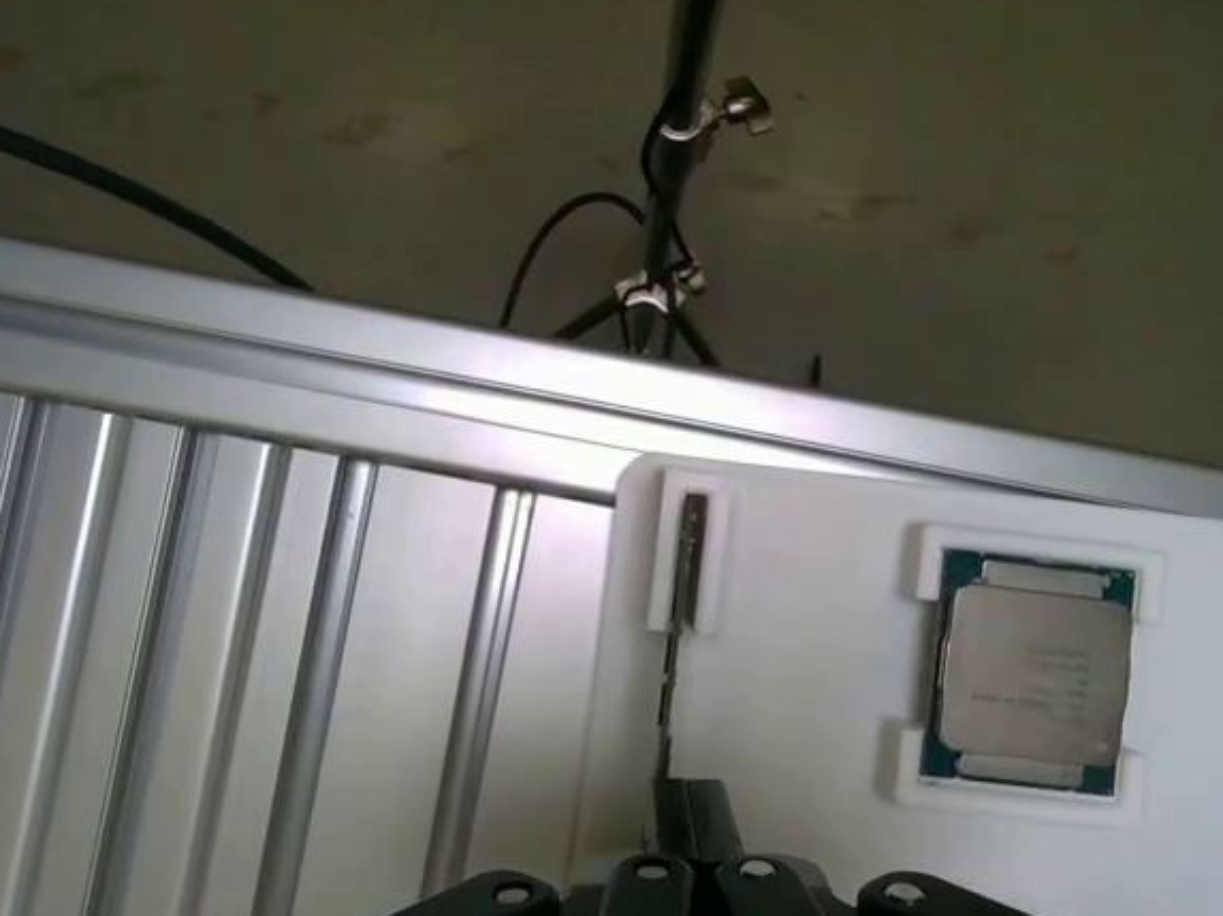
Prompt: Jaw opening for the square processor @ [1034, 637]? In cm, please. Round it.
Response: 4 cm

